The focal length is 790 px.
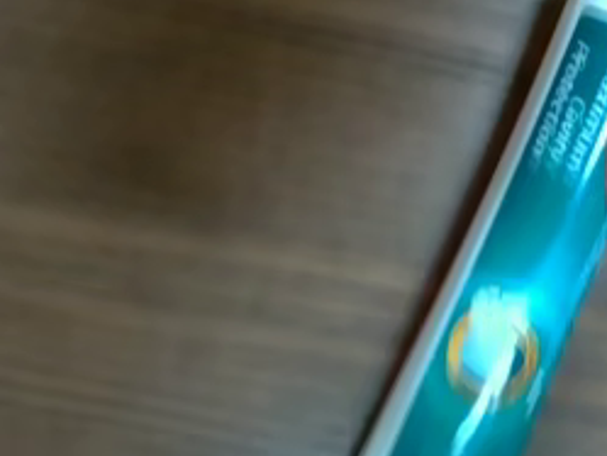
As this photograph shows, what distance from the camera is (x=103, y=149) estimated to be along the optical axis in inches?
5.94

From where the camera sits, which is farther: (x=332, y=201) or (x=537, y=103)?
(x=332, y=201)

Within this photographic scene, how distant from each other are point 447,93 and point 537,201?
0.030 meters

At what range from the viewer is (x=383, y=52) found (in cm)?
13.9

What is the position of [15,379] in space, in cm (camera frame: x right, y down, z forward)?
(-5.5, 2.9, 16.3)

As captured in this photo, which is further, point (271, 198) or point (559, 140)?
point (271, 198)

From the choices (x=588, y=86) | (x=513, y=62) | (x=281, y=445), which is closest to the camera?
(x=588, y=86)

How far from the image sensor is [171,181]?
5.90 inches

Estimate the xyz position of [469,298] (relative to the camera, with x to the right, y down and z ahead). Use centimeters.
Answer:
(2.7, 1.1, 12.5)

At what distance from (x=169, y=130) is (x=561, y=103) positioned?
0.231 feet

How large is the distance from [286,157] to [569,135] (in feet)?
0.171

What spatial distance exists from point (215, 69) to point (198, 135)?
0.040 feet

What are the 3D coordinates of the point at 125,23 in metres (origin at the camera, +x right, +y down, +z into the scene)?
(-0.030, -0.036, 0.146)

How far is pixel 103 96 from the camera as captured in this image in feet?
0.489

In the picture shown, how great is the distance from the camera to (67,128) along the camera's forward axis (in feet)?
0.496

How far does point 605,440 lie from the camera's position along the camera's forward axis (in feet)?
0.473

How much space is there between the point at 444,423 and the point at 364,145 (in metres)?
0.051

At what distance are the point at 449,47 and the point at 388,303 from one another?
0.156 feet

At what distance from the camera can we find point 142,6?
145 millimetres

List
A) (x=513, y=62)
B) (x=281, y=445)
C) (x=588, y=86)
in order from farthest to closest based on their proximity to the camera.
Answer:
1. (x=281, y=445)
2. (x=513, y=62)
3. (x=588, y=86)

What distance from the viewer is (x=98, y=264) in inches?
6.11

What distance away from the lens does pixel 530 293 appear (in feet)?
0.399

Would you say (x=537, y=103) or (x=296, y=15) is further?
(x=296, y=15)
